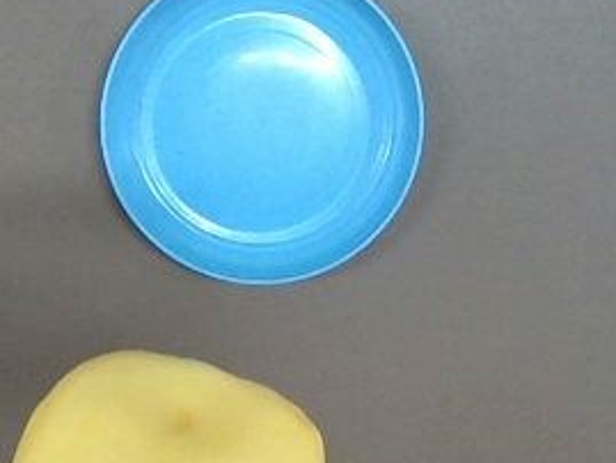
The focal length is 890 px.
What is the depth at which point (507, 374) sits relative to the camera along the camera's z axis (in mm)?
604

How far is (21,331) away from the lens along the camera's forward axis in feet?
1.893

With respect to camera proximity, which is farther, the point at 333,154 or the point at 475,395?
the point at 475,395

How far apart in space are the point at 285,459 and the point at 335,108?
1.434ft

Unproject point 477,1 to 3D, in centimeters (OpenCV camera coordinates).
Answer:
(10.3, -14.1, 56.1)

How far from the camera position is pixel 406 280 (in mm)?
588

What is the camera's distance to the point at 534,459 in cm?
61.5

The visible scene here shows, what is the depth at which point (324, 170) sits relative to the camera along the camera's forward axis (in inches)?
22.35

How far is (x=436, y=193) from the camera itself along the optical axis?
0.580 m

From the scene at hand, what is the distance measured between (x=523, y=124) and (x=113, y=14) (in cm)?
26.6

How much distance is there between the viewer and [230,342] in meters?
0.588

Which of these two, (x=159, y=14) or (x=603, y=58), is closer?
(x=159, y=14)

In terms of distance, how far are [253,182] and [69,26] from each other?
150 mm

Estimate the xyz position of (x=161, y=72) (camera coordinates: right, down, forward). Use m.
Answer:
(-0.092, -0.098, 0.548)

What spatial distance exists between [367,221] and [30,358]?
0.794ft

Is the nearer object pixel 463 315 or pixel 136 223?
pixel 136 223

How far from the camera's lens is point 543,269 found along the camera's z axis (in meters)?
0.593

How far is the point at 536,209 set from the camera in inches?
23.07

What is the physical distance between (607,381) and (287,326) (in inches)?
8.59

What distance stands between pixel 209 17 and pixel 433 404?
29.3 cm

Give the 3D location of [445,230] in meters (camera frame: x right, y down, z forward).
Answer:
(0.087, 0.000, 0.584)
